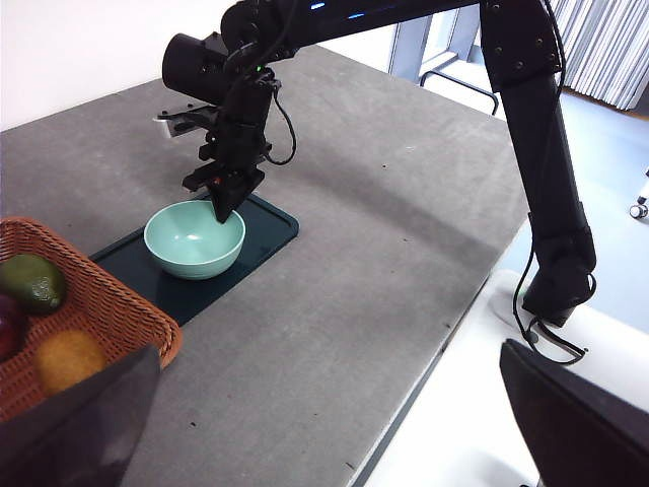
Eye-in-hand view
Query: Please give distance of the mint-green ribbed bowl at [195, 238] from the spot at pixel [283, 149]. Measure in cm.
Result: 29.2 centimeters
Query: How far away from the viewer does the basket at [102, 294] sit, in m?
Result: 0.497 meters
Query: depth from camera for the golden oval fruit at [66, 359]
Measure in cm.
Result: 42.9 centimeters
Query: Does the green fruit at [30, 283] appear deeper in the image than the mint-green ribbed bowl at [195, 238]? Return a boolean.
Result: false
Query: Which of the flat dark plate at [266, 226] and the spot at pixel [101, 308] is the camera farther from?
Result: the flat dark plate at [266, 226]
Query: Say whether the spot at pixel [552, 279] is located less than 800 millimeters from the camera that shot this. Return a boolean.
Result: true
